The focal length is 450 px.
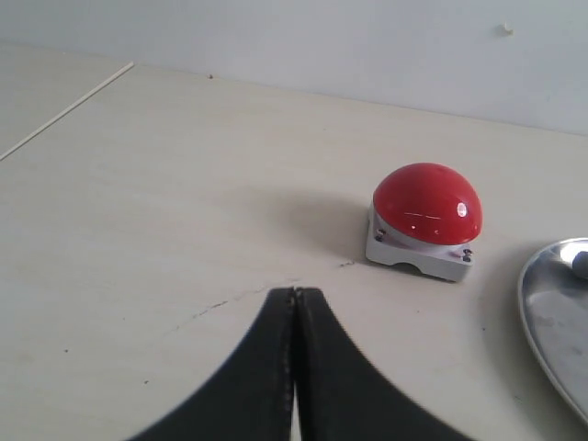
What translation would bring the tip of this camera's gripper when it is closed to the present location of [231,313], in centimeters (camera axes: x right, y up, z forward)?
(-4.6, -5.2, 21.4)

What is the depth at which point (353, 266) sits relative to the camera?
385 millimetres

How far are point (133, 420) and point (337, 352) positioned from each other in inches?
9.03

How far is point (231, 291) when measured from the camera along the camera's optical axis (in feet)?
1.15

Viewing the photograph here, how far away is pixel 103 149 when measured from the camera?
0.50m

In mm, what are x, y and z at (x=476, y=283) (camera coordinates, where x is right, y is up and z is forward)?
(155, -70, 382)

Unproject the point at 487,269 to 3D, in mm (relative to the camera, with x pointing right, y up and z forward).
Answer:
(171, -61, 397)

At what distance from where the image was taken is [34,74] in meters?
0.65

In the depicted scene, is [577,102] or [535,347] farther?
[577,102]

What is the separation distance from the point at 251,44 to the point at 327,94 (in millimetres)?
133

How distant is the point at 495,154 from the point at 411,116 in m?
0.13

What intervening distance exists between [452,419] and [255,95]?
1.648 ft

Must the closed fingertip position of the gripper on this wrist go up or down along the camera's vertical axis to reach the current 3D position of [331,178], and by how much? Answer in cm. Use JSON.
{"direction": "up", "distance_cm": 5.5}

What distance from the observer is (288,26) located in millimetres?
635

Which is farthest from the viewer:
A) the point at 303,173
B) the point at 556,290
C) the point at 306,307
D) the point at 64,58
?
the point at 64,58

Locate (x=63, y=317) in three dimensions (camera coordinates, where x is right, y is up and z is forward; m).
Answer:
(-0.159, -0.082, 0.318)

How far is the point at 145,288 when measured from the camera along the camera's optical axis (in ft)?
1.13

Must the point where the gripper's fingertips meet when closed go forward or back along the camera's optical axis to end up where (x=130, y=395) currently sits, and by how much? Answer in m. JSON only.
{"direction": "forward", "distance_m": 0.157}

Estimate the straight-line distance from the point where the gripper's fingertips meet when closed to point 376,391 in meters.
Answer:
0.05

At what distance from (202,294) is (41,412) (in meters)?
0.12

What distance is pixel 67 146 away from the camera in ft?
1.64

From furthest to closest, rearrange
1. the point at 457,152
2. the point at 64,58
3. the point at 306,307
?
the point at 64,58 > the point at 457,152 > the point at 306,307

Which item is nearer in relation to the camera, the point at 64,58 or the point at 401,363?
the point at 401,363

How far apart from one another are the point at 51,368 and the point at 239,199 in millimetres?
218

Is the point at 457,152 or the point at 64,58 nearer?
the point at 457,152

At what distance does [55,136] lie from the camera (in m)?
0.52

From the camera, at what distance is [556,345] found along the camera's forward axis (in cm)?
32.9
